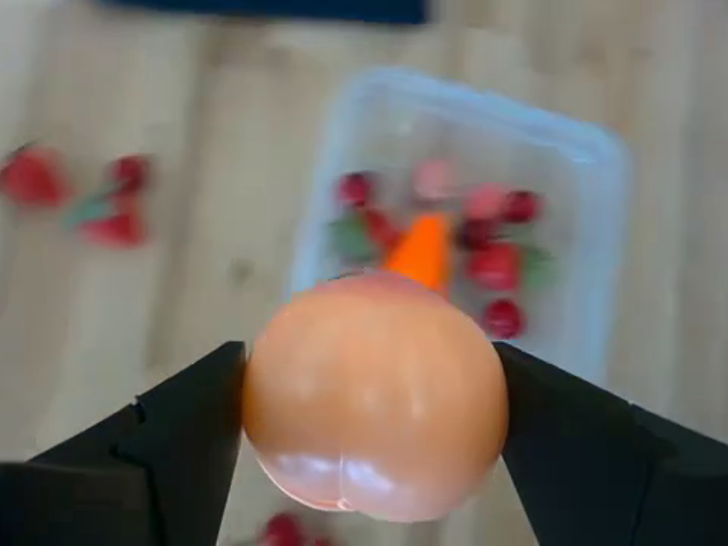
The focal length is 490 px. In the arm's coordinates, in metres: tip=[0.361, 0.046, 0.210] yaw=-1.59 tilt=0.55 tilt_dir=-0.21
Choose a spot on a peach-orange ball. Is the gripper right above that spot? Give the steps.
Peach-orange ball: pixel (375, 398)
Where the gripper would land: (365, 363)
Offset right in the picture: about -0.003 m
Offset up in the picture: about -0.006 m
Picture right, in the arm's axes = (cos(yaw), sin(yaw)) = (cos(-1.59), sin(-1.59)) = (-0.019, -1.000)
Picture up, in the arm's axes = (-sin(yaw), cos(yaw)) = (1.000, -0.019)
Move = offset right * picture right + offset up * picture up = -0.003 * (-0.019, -1.000) + (-0.006) * (1.000, -0.019) = (-0.006, 0.003) m
New position = tip + move = (0.361, 0.046) + (-0.006, 0.003) = (0.355, 0.049) m
Distance to move = sqrt((-0.006)^2 + 0.003^2) = 0.007 m
Lined up (within 0.02 m)? 0.007 < 0.02, so yes
